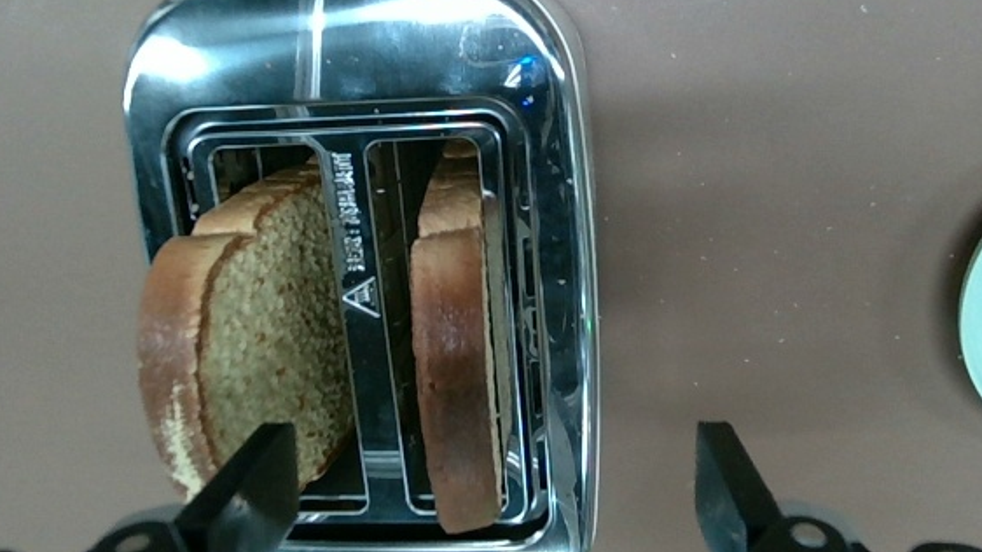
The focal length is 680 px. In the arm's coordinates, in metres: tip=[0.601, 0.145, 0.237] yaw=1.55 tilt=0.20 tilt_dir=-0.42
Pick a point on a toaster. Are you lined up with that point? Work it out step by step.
Toaster: pixel (345, 60)
Spot straight below the gripper: (525, 318)
Offset right in the image: about -0.053 m
Offset up in the image: about 0.086 m
Image right, in the arm's axes = (cos(yaw), sin(yaw)) = (cos(1.55), sin(1.55)) = (0.021, 1.000)
Image up, in the arm's axes = (-sin(yaw), cos(yaw)) = (-1.000, 0.021)
Move = offset right * image right + offset up * image up = -0.053 * (0.021, 1.000) + 0.086 * (-1.000, 0.021) = (-0.087, -0.051) m
Goal = tip + move = (0.601, 0.145) + (-0.087, -0.051) = (0.514, 0.094) m
Length of the move = sqrt((-0.087)^2 + (-0.051)^2) = 0.101 m
Lined up (within 0.02 m)? 0.101 >= 0.02, so no
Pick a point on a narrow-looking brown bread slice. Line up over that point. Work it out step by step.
Narrow-looking brown bread slice: pixel (453, 348)
Spot straight below the gripper: (525, 318)
Offset right in the image: about -0.015 m
Offset up in the image: about 0.011 m (as if seen from straight overhead; perspective puts the point's pixel below the landing spot)
Image right, in the arm's axes = (cos(yaw), sin(yaw)) = (cos(1.55), sin(1.55)) = (0.021, 1.000)
Image up, in the arm's axes = (-sin(yaw), cos(yaw)) = (-1.000, 0.021)
Move = offset right * image right + offset up * image up = -0.015 * (0.021, 1.000) + 0.011 * (-1.000, 0.021) = (-0.011, -0.015) m
Goal = tip + move = (0.601, 0.145) + (-0.011, -0.015) = (0.590, 0.130) m
Length of the move = sqrt((-0.011)^2 + (-0.015)^2) = 0.019 m
Already lined up (within 0.02 m)? 0.019 < 0.02, so yes
